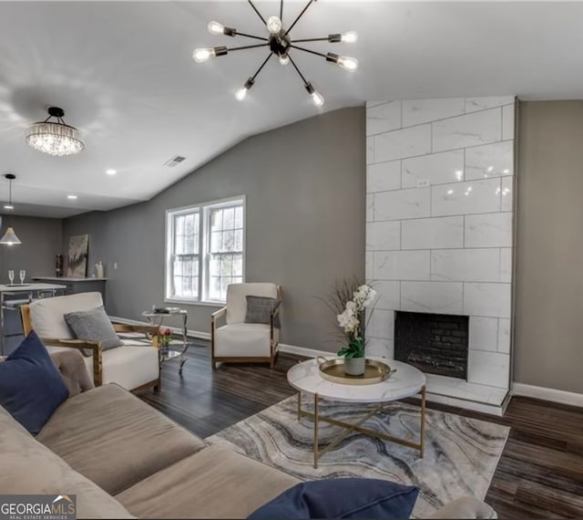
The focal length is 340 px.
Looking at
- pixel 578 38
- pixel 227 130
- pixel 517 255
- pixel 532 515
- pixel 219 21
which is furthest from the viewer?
pixel 227 130

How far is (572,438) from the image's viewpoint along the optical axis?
7.97ft

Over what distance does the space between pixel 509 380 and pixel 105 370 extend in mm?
3540

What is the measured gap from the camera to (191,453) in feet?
4.72

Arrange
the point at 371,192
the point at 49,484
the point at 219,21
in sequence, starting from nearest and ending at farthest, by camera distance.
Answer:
the point at 49,484, the point at 219,21, the point at 371,192

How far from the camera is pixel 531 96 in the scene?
309cm

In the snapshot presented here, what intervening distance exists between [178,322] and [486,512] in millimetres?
5963

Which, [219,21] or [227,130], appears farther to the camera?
[227,130]

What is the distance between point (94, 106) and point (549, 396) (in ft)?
17.5

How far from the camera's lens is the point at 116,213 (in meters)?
7.46

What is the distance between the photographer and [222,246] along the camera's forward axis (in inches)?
220

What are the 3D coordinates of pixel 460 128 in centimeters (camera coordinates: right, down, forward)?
(165, -129, 336)

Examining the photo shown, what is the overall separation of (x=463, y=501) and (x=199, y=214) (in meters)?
5.64

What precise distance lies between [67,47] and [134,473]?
10.8ft

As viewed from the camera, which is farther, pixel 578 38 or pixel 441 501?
pixel 578 38

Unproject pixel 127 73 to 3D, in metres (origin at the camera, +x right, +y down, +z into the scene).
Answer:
(-1.56, -1.78, 3.28)

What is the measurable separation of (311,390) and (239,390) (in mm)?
1413

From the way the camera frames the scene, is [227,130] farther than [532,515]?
Yes

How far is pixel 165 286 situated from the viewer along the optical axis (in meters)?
6.32

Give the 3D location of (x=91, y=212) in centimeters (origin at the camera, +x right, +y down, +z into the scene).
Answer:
(-479, -115, 823)

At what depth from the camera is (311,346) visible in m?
4.40

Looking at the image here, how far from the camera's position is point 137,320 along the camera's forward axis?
6.88m

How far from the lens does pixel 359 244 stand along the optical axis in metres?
4.08
